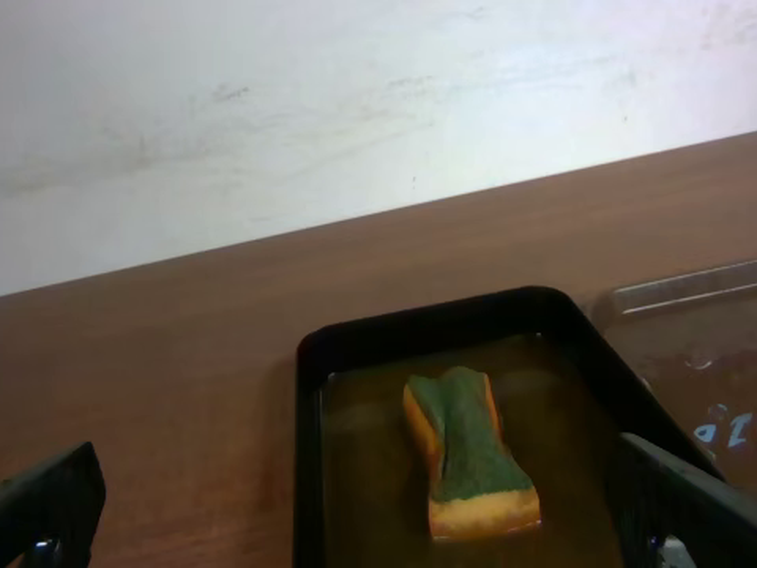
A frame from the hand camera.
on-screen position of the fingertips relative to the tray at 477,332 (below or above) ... below
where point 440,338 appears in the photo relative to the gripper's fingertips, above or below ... above
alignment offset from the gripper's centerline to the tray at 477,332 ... right: 9 centimetres and down: 12 centimetres
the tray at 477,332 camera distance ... 37 centimetres
